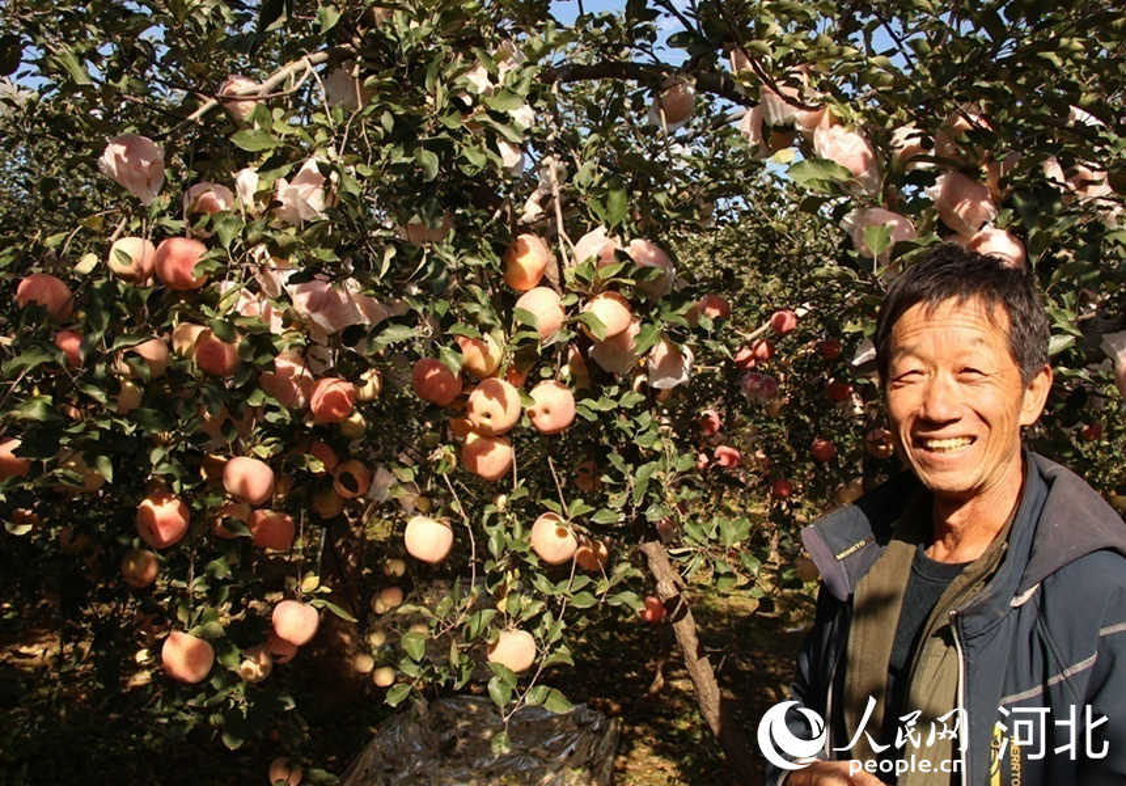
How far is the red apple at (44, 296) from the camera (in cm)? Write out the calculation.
Edge pixels: (18, 285), (72, 305)
Actual span ≈ 10.8 cm
Span in pixels = √((72 - 18)² + (305 - 285)²) = 58 px
Focal length ≈ 930 px
Depth = focal length · actual span / span in pixels = 930 · 10.8 / 58 = 173.2 cm
